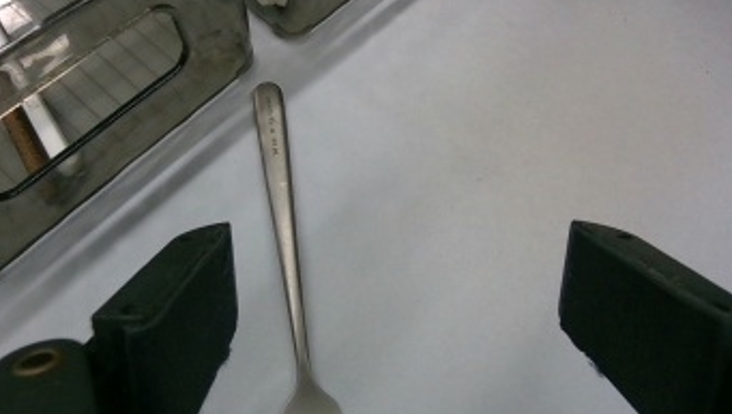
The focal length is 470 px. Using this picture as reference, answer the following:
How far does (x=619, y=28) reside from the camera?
0.25 m

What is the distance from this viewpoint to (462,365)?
6.93 inches

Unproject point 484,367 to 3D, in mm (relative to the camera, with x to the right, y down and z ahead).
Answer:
(45, 62, 177)

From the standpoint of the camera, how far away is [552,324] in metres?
0.19

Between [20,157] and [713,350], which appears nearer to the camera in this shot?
[713,350]

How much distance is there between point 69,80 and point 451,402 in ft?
0.68

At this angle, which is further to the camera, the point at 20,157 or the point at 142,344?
the point at 20,157

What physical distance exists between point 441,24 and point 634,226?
5.23 inches

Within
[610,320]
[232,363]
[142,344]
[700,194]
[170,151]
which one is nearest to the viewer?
[142,344]

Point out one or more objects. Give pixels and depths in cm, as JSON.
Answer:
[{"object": "metal fork", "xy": [286, 226], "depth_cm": 18.8}]

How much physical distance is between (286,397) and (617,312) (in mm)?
120

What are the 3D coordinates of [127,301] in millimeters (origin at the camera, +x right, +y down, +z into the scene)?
(-36, 14, 69)

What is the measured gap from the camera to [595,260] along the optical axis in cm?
8.7

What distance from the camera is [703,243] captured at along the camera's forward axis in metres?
0.21

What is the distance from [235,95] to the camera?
0.21 metres

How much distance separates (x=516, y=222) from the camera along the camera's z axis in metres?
0.20

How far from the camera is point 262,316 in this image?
174 millimetres

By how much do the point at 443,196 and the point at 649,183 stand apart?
3.90 inches
